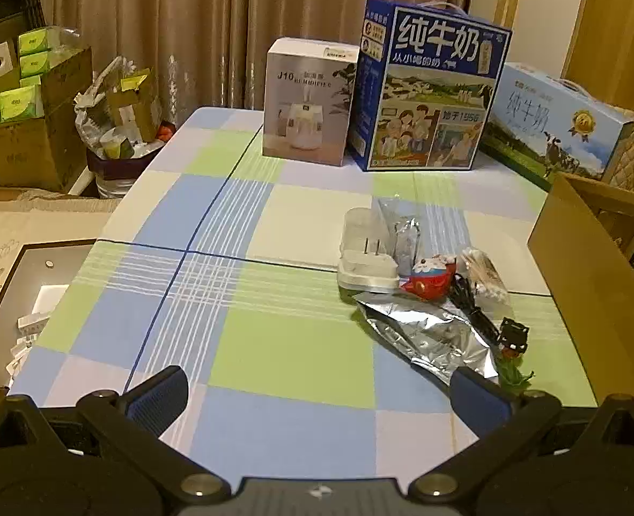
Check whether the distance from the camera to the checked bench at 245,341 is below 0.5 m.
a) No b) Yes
b
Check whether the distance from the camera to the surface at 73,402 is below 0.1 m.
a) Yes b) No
b
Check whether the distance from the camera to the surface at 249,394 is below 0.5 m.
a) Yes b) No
a
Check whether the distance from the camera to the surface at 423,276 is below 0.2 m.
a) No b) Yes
a
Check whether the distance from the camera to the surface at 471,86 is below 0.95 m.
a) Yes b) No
a
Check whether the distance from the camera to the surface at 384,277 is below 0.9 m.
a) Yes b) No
a
